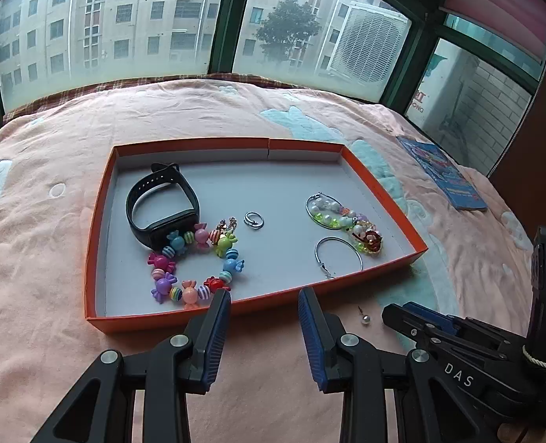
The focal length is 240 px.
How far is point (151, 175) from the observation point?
8.20 inches

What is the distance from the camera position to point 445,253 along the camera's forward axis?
0.267 m

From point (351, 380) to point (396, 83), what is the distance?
917mm

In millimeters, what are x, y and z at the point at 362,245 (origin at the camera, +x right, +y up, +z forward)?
(89, -23, 229)

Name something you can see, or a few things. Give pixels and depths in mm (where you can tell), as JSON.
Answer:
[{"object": "black watch band", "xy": [162, 210]}, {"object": "silver hoop", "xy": [338, 257]}, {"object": "bead bracelet", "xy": [347, 219]}, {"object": "blue booklet", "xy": [443, 178], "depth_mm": 423}, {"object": "small ring", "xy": [253, 219]}, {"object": "orange tray", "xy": [248, 308], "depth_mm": 148}]

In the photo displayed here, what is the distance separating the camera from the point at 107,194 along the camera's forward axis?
0.596ft

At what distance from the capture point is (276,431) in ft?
0.352

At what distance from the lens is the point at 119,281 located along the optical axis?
150 mm

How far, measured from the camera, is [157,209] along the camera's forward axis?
0.670 ft

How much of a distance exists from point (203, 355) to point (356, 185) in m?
0.292

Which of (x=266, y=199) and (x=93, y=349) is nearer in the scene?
(x=93, y=349)

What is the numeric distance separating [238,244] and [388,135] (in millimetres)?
485

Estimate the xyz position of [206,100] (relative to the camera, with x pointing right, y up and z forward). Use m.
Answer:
(-0.121, 0.227, 0.398)

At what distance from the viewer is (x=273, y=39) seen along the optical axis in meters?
0.475

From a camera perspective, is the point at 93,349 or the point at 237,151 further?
the point at 237,151

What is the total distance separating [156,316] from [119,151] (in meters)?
0.190

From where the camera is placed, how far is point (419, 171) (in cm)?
42.1

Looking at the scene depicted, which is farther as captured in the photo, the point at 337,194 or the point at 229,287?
the point at 337,194
